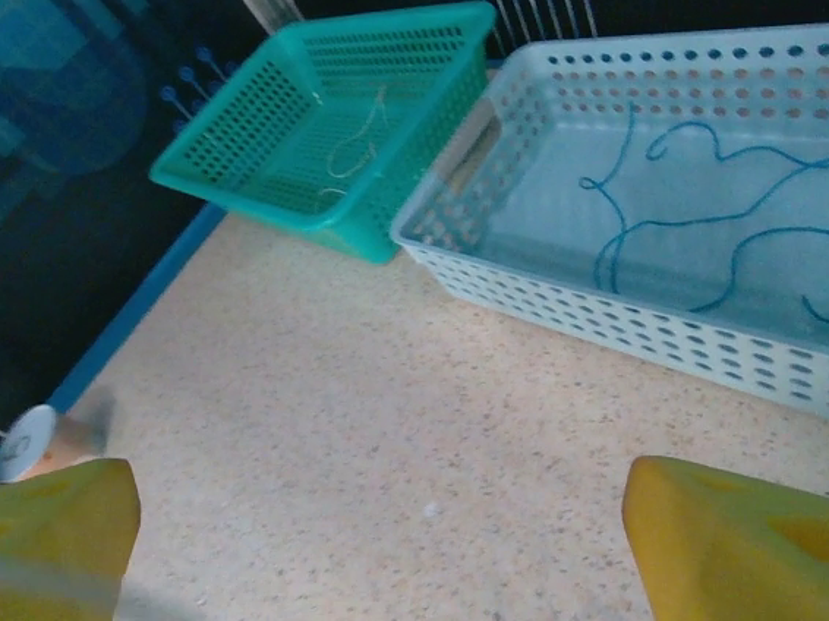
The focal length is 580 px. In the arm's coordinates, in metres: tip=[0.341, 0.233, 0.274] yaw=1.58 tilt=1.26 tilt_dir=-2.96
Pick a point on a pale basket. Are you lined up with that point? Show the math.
Pale basket: pixel (588, 306)
Going straight down, the gripper lands: below the picture
Gap right in the picture ≈ 0.030 m
Gap up in the picture ≈ 0.172 m
Picture right, in the arm's axes = (cos(yaw), sin(yaw)) = (cos(1.58), sin(1.58)) = (-0.009, 1.000)
Picture up, in the arm's axes = (-sin(yaw), cos(yaw)) = (-1.000, -0.009)
Move = gap right × picture right + gap up × picture up = 0.030 × (-0.009, 1.000) + 0.172 × (-1.000, -0.009) = (-0.172, 0.028) m
Target = tip + move = (0.341, 0.233) + (-0.172, 0.028) = (0.169, 0.261) m
Length of the move = √((-0.172)² + 0.028²) = 0.174 m
Lined up (within 0.02 m)? 0.174 ≥ 0.02, so no
